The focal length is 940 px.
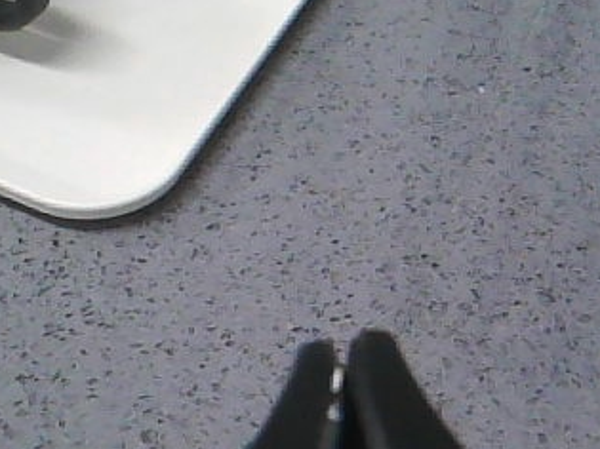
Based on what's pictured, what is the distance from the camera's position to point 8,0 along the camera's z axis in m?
0.36

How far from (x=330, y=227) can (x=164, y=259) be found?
2.35 inches

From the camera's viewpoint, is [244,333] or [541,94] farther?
[541,94]

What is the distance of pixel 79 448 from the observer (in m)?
0.28

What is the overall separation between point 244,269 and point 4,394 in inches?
3.30

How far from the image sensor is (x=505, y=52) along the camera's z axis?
412mm

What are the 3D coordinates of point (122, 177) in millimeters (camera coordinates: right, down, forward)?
(-63, -17, 336)

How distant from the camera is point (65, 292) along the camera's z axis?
1.007 feet

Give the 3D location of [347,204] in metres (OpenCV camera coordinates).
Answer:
(0.017, -0.007, 0.343)

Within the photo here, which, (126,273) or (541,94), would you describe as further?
(541,94)

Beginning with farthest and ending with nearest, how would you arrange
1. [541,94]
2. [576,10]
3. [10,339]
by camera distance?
[576,10] → [541,94] → [10,339]

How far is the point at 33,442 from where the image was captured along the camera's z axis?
0.27 meters

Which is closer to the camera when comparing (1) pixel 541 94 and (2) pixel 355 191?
(2) pixel 355 191

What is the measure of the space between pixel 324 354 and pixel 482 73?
311 mm

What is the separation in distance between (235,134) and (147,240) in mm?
61

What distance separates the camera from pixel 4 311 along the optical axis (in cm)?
30.0

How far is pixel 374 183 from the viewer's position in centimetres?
35.1

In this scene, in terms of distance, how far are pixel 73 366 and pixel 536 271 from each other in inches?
6.30

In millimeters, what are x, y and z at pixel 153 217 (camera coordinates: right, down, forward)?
(-51, -3, 330)

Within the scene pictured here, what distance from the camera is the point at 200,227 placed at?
12.95 inches

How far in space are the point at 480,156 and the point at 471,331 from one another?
8.4 cm

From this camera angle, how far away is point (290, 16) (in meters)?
0.39

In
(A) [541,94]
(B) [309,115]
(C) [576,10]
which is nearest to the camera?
(B) [309,115]
